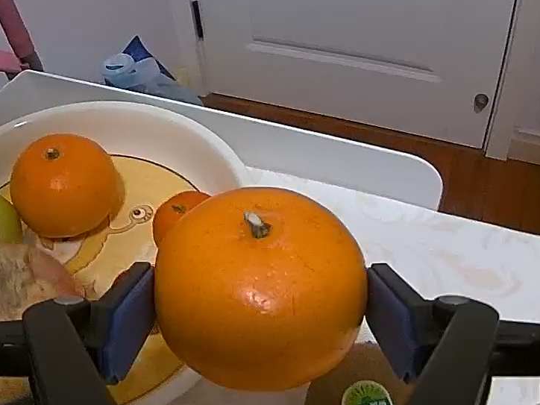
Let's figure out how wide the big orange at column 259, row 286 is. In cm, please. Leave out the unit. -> 5.0
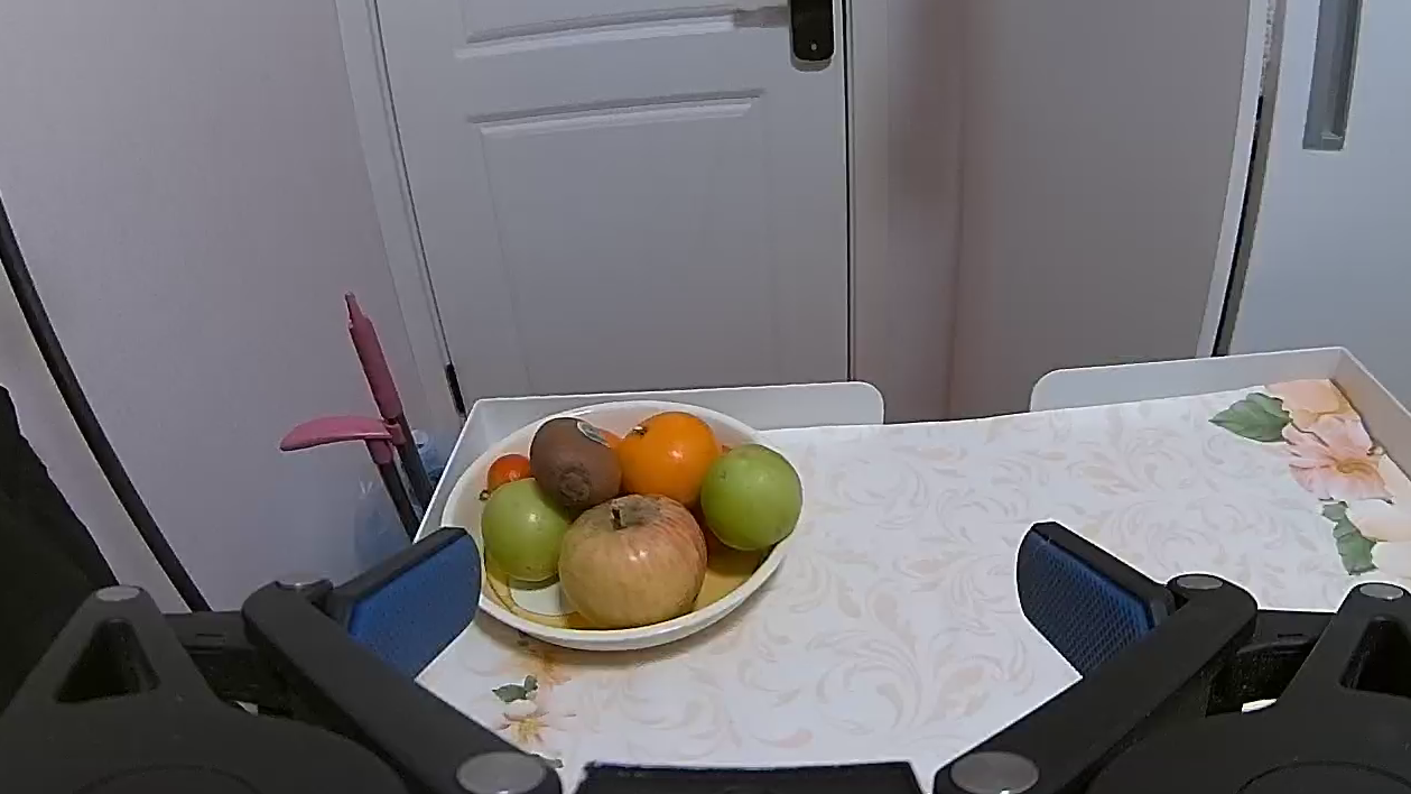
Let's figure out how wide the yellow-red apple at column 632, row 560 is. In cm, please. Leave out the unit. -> 7.3
